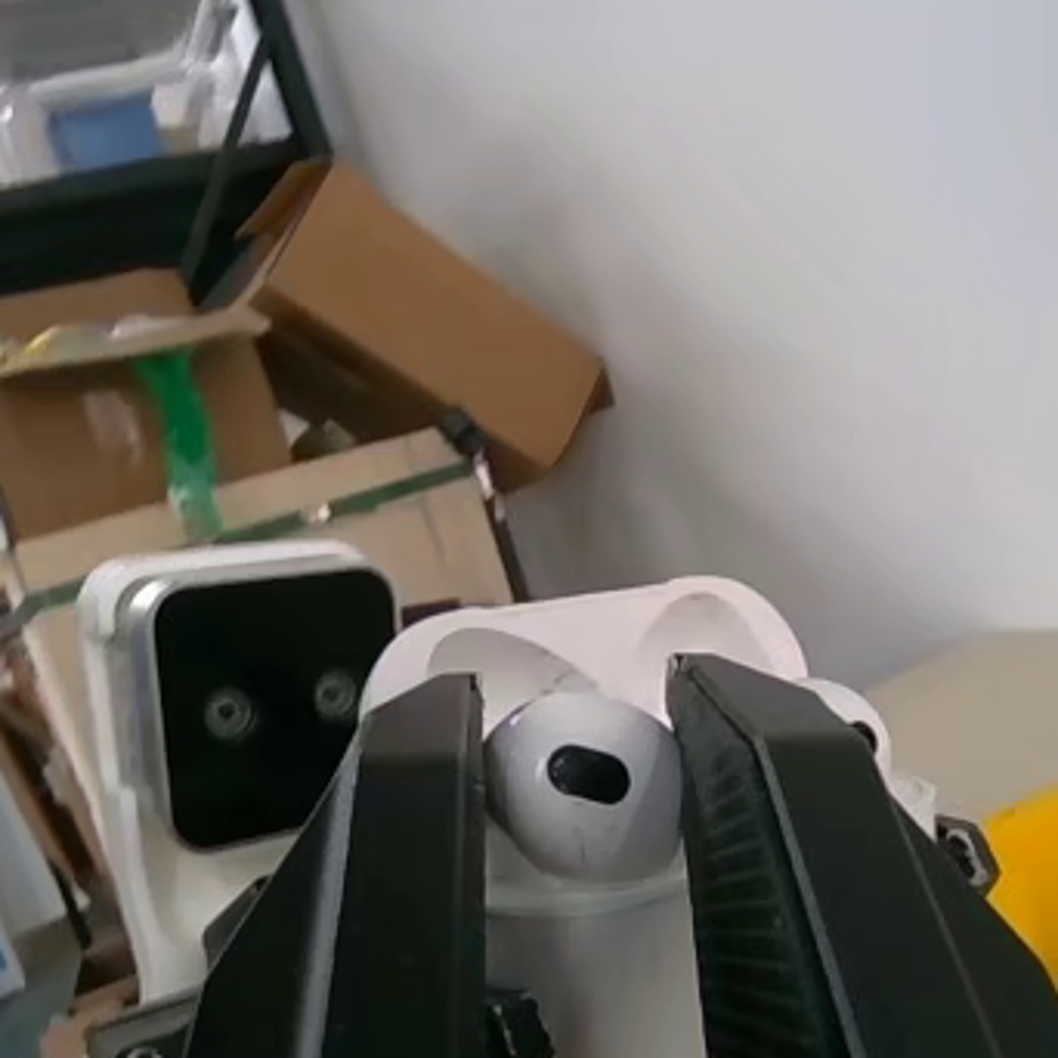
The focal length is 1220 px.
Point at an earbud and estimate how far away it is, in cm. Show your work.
Location: (580, 787)
Edge pixels: (584, 694), (584, 880)
Span in the image = 880 - 694 = 186 px
Real span: about 1.5 cm
Depth = focal length * real span / span in the image = 1220 * 1.5 / 186 = 9.8 cm
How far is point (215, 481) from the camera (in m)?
1.01
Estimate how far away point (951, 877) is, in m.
0.07
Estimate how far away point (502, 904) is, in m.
0.10
